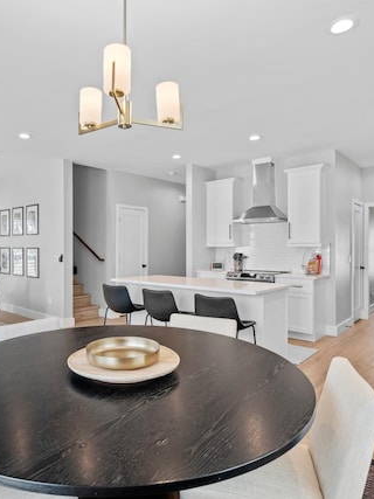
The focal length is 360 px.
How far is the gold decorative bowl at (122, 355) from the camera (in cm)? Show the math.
Edges: (85, 350), (160, 350)
Real size ≈ 30.0 cm
Size in pixels = 160 - 85 = 75 px
Depth = focal length * real size / size in pixels = 360 * 30.0 / 75 = 144.0 cm
